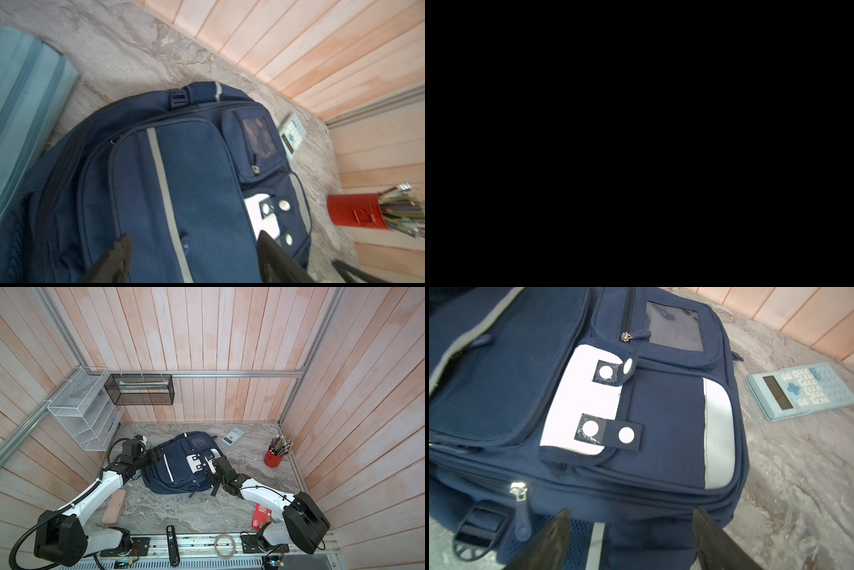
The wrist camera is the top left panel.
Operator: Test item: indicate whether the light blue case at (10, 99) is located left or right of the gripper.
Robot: left
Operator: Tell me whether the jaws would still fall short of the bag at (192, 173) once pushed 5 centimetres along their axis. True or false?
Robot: true
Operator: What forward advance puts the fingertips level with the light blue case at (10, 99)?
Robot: 10.5 centimetres
